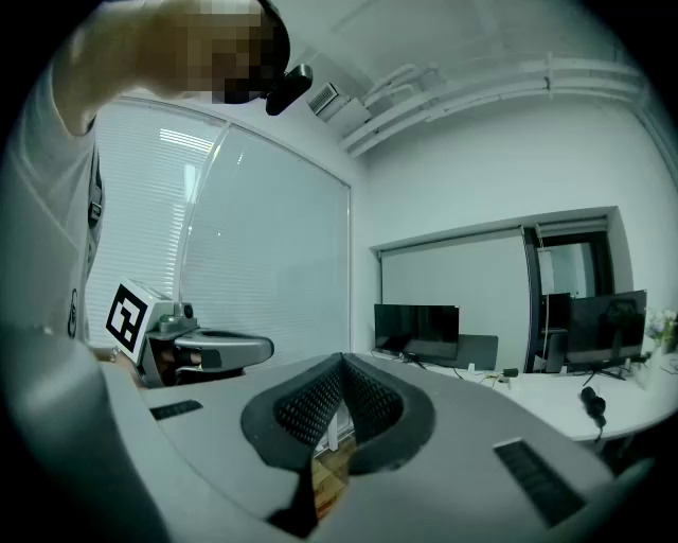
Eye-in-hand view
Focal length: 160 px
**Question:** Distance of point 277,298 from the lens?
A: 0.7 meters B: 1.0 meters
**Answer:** B

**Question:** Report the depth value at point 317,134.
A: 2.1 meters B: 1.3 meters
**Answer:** B

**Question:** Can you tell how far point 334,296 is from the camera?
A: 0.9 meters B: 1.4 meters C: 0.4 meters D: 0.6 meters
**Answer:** B

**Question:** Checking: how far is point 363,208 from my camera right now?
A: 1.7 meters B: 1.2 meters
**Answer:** A

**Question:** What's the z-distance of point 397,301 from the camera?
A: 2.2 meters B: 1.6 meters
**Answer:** B

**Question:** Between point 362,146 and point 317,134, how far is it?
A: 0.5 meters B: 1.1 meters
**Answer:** A

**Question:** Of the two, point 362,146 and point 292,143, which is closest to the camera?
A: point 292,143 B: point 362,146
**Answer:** A

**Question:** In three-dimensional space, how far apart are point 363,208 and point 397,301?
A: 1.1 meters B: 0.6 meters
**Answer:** A

